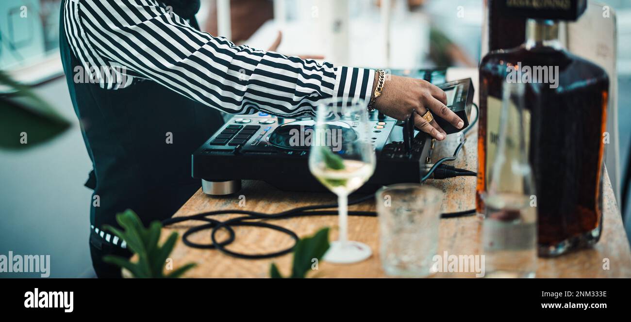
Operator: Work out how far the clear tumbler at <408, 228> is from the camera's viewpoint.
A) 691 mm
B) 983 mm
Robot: B
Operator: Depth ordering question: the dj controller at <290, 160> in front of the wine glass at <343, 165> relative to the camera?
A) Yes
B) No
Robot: B
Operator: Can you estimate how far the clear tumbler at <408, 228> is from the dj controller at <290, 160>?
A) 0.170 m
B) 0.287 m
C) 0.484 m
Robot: B
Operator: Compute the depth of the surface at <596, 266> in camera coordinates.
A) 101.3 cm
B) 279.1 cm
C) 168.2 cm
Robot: A
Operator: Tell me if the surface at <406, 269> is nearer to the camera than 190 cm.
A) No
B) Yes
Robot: B
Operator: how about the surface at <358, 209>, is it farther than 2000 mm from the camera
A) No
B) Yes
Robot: A
